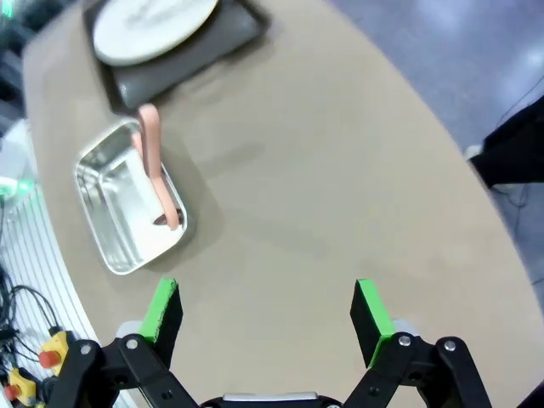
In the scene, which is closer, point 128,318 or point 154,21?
point 128,318

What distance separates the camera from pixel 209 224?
397 mm

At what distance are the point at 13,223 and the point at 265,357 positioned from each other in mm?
726

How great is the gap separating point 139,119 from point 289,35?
30.0 centimetres

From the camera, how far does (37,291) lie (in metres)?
0.559

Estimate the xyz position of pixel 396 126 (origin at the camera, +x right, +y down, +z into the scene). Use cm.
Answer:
(17.1, -11.6, 39.3)

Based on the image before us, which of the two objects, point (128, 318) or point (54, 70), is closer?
point (128, 318)

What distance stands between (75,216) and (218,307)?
0.276 metres

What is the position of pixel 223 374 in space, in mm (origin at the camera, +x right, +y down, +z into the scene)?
(-65, 216, 362)

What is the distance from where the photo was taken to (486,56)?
1.256 metres

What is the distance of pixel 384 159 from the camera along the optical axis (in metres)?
0.387

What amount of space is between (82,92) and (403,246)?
1.953 feet

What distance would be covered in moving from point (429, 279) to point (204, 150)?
349 millimetres

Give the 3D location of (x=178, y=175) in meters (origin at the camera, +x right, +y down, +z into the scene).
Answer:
(-0.132, -0.048, 0.415)

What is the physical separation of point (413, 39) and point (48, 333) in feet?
6.190

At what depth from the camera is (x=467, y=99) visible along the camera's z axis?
1233 mm

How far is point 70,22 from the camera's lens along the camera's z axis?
52.9 cm

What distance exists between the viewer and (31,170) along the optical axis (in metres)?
0.611

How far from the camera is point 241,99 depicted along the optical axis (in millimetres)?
425

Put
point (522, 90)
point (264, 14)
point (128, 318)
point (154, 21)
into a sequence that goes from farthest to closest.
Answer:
point (522, 90), point (154, 21), point (264, 14), point (128, 318)

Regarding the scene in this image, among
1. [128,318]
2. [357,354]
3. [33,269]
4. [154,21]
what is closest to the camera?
[357,354]

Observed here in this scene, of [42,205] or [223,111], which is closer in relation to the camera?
[223,111]

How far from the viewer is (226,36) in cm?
44.6
